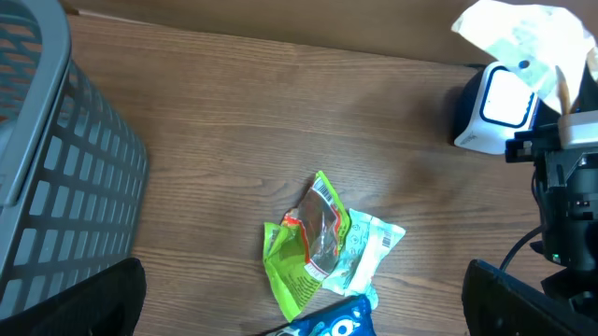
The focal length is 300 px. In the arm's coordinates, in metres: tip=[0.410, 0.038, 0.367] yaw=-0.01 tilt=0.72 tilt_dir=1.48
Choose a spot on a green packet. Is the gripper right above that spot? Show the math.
Green packet: pixel (304, 242)
Spot straight below the gripper: (280, 256)
Offset right in the image: about 0.031 m
Offset up in the image: about 0.020 m
Image right, in the arm's axes = (cos(yaw), sin(yaw)) = (cos(-0.01), sin(-0.01)) = (1.000, -0.010)
Image up, in the arm's axes = (-sin(yaw), cos(yaw)) = (0.010, 1.000)
Move = offset right * image right + offset up * image up = 0.031 * (1.000, -0.010) + 0.020 * (0.010, 1.000) = (0.031, 0.020) m
New position = tip + move = (0.410, 0.038) + (0.031, 0.020) = (0.441, 0.058) m
Length of the move = sqrt(0.031^2 + 0.020^2) = 0.037 m
Lined up (within 0.02 m)? 0.037 >= 0.02, so no
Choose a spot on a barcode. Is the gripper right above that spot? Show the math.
Barcode: pixel (387, 232)
Spot straight below the gripper: (280, 256)
Offset right in the image: about 0.154 m
Offset up in the image: about 0.036 m
Image right, in the arm's axes = (cos(yaw), sin(yaw)) = (cos(-0.01), sin(-0.01)) = (1.000, -0.010)
Image up, in the arm's axes = (-sin(yaw), cos(yaw)) = (0.010, 1.000)
Move = offset right * image right + offset up * image up = 0.154 * (1.000, -0.010) + 0.036 * (0.010, 1.000) = (0.154, 0.034) m
New position = tip + move = (0.410, 0.038) + (0.154, 0.034) = (0.564, 0.072) m
Length of the move = sqrt(0.154^2 + 0.034^2) = 0.158 m
Lined up (within 0.02 m)? 0.158 >= 0.02, so no
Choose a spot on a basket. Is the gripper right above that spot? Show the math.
Basket: pixel (73, 158)
Spot straight below the gripper: (280, 256)
Offset right in the image: about -0.191 m
Offset up in the image: about 0.085 m
Image right, in the arm's axes = (cos(yaw), sin(yaw)) = (cos(-0.01), sin(-0.01)) = (1.000, -0.010)
Image up, in the arm's axes = (-sin(yaw), cos(yaw)) = (0.010, 1.000)
Move = offset right * image right + offset up * image up = -0.191 * (1.000, -0.010) + 0.085 * (0.010, 1.000) = (-0.190, 0.087) m
New position = tip + move = (0.410, 0.038) + (-0.190, 0.087) = (0.220, 0.125) m
Length of the move = sqrt((-0.190)^2 + 0.087^2) = 0.209 m
Lined up (within 0.02 m)? 0.209 >= 0.02, so no
